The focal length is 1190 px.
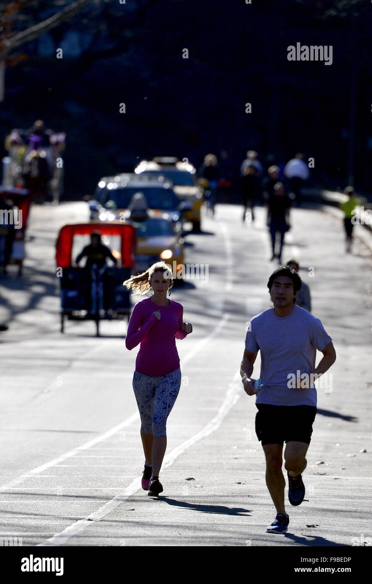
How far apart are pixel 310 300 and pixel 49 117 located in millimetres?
36413

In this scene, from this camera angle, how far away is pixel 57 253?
22469mm

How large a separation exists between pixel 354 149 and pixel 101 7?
1154cm

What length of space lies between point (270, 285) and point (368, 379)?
32.2 ft

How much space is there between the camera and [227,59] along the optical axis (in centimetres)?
4897

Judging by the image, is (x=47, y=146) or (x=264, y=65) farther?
(x=264, y=65)

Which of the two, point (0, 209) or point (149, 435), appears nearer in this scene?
point (149, 435)

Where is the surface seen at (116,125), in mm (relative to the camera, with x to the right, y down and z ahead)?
(-2977, -7113, 50781)

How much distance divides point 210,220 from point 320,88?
43.5 ft

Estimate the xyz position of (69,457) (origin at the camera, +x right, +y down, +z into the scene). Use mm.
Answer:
(-1083, 1531, 10984)

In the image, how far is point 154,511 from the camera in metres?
7.99

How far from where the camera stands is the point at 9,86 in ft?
161

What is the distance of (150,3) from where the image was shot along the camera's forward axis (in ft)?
157

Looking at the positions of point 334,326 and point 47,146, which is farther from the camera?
point 47,146

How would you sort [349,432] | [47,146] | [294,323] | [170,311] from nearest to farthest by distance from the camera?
[294,323] < [170,311] < [349,432] < [47,146]

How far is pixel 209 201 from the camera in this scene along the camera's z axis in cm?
3869

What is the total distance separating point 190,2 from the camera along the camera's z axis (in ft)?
155

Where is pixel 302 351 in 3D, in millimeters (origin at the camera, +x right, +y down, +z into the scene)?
(741, 381, 7543)

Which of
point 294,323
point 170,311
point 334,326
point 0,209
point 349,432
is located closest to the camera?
point 294,323

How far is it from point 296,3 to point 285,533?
39.6 m

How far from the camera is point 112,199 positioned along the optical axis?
29.0 meters

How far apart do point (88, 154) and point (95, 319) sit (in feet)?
88.8

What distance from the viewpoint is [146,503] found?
27.6ft
